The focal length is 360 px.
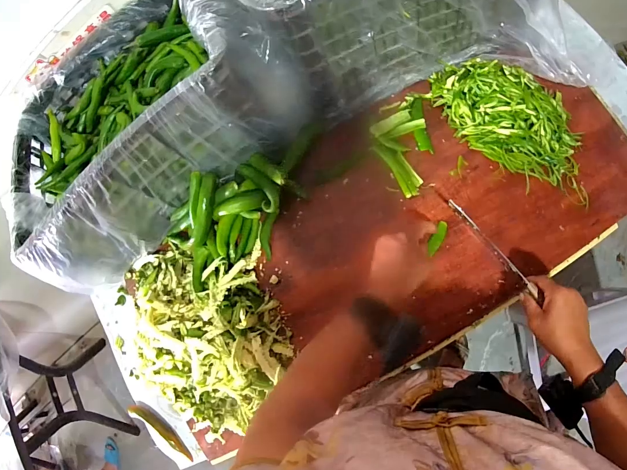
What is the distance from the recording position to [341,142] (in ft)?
1.90

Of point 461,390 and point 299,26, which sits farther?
point 299,26

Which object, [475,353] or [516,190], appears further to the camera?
[475,353]

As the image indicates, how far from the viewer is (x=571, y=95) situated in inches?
19.61

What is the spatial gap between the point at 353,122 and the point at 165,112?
317mm

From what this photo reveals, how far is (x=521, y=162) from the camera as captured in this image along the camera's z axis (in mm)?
496

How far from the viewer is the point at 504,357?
41.28 inches

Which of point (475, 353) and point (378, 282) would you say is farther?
point (475, 353)

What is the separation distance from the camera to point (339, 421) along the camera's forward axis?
0.27m

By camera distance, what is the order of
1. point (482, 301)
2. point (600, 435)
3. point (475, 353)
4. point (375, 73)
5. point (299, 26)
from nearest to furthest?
point (600, 435)
point (299, 26)
point (482, 301)
point (375, 73)
point (475, 353)

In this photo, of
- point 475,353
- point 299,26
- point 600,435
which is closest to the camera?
point 600,435

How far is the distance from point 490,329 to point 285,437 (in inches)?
42.69

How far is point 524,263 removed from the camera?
1.527 feet

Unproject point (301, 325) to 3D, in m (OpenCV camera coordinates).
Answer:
(-0.021, 0.141, 0.545)

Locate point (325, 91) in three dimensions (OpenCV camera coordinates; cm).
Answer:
(1.2, -22.9, 52.9)

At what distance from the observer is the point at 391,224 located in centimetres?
53.2

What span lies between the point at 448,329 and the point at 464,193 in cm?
21.5

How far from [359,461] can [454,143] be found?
498 millimetres

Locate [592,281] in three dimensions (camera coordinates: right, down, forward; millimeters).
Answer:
(1030, 138, 1008)

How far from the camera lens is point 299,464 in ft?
0.71

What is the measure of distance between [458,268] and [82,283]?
0.59 m

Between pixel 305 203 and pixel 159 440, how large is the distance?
1.707 ft

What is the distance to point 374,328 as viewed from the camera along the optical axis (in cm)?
38.8
